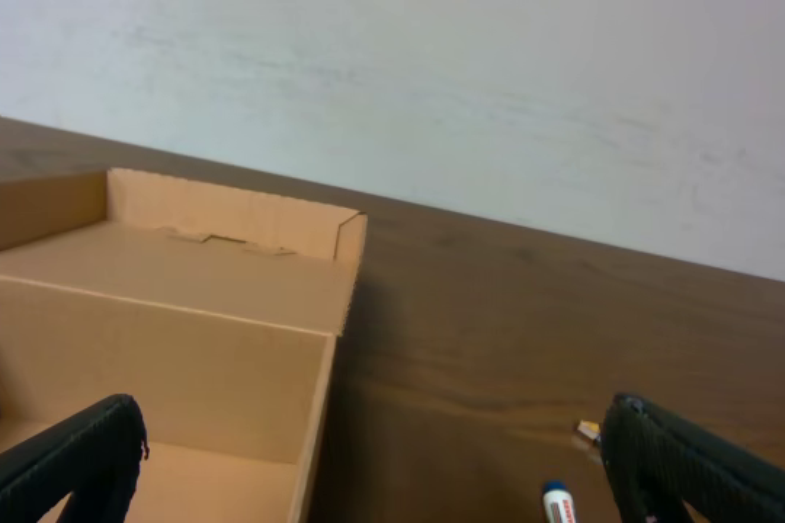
Robot self-check: advance 30 centimetres in gripper direction; still short of the container at pixel x=154, y=314? Return a boolean.
Answer:
False
Where does the container at pixel x=154, y=314 sit laterally compared with the fingertips? A rough figure will do.
Answer:
Left: 10 centimetres.
